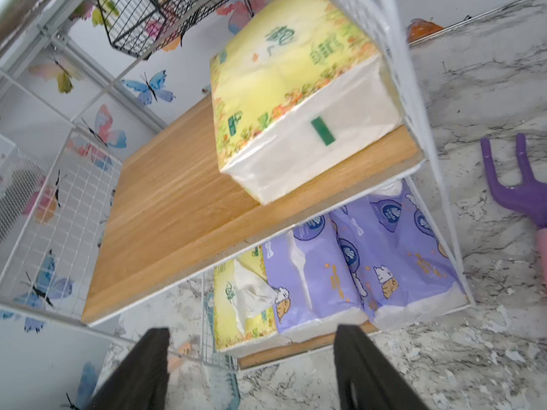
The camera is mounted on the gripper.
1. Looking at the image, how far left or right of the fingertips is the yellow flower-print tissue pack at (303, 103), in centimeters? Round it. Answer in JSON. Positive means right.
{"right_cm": 3}
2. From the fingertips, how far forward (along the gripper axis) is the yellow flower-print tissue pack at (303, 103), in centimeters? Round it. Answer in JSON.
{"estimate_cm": 8}
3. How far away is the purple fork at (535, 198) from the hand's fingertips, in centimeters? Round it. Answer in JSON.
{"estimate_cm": 37}
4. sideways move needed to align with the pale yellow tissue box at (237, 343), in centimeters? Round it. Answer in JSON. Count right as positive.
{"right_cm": -1}
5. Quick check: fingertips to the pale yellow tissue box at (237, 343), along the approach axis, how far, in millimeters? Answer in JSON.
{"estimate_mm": 185}
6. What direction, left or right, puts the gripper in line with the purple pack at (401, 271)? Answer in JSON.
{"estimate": "right"}
